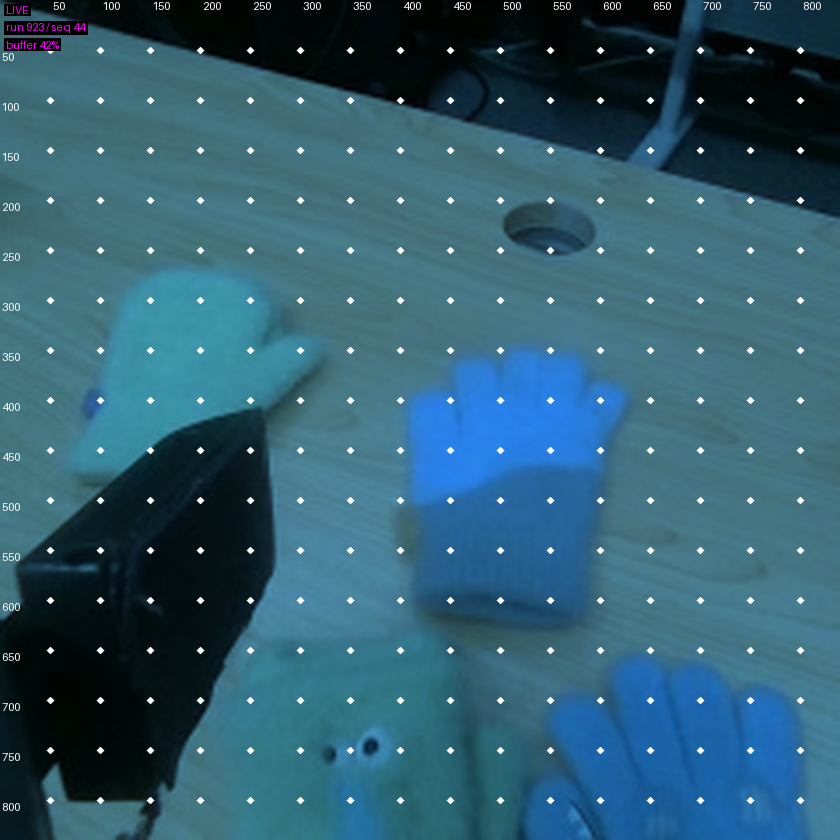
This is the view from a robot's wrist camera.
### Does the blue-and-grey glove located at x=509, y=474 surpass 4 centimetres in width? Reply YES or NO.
YES

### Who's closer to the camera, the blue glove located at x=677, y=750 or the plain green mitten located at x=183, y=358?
The blue glove

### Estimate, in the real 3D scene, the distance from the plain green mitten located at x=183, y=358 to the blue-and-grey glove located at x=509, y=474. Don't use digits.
Fourteen centimetres

